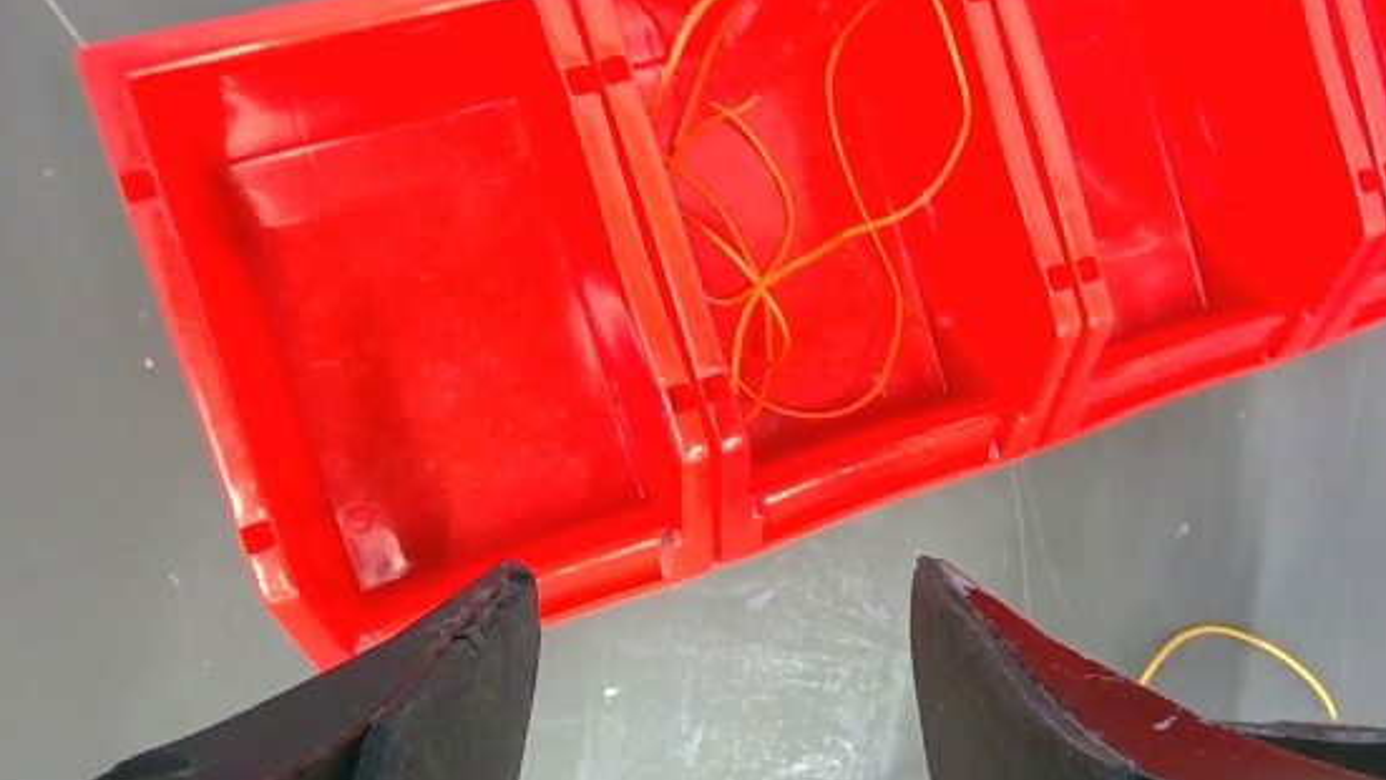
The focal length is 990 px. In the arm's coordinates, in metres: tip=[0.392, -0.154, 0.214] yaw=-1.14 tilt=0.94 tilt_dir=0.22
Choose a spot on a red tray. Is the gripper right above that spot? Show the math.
Red tray: pixel (376, 192)
Going straight down, the gripper lands at: (586, 545)
Gap right in the picture ≈ -0.065 m
Gap up in the picture ≈ 0.115 m
Picture right, in the arm's axes = (cos(yaw), sin(yaw)) = (cos(-1.14), sin(-1.14)) = (0.418, -0.909)
Picture up, in the arm's axes = (-sin(yaw), cos(yaw)) = (0.909, 0.418)
Move = gap right × picture right + gap up × picture up = -0.065 × (0.418, -0.909) + 0.115 × (0.909, 0.418) = (0.077, 0.107) m
Target = tip + move = (0.392, -0.154) + (0.077, 0.107) = (0.469, -0.047) m
Length of the move = √(0.077² + 0.107²) = 0.132 m
Lined up (within 0.02 m)? 0.132 ≥ 0.02, so no
